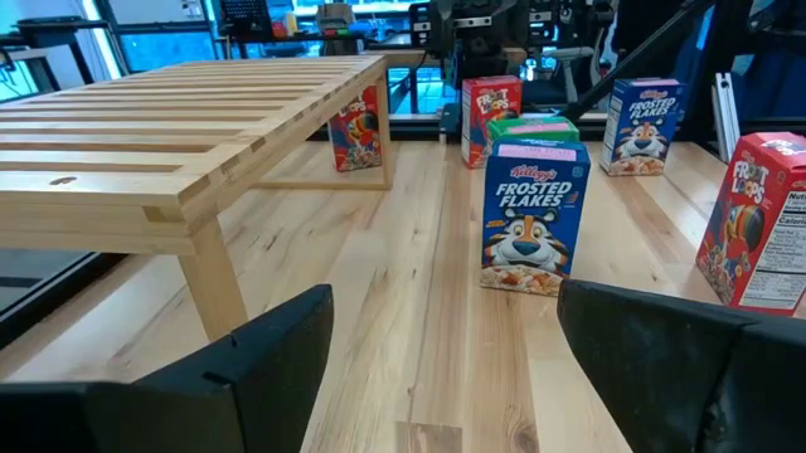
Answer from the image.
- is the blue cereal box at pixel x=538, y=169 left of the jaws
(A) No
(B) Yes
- (A)
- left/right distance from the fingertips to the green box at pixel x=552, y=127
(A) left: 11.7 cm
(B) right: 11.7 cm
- (B)
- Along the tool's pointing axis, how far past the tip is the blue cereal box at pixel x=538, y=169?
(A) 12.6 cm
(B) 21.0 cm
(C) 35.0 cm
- (B)
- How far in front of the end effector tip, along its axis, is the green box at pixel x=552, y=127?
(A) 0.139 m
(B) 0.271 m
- (B)
